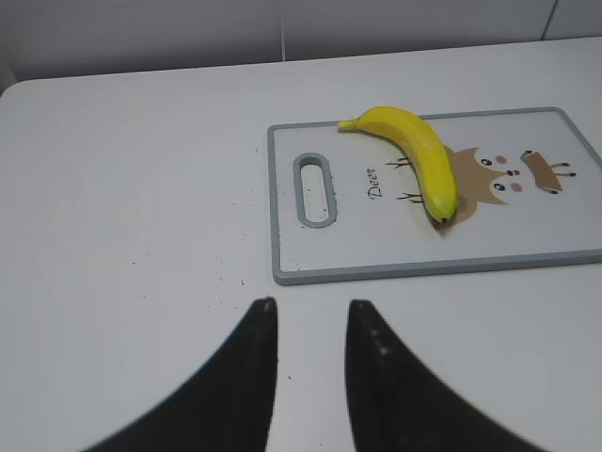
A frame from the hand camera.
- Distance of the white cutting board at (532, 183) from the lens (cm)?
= 48.6
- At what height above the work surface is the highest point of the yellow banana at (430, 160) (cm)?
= 3.8
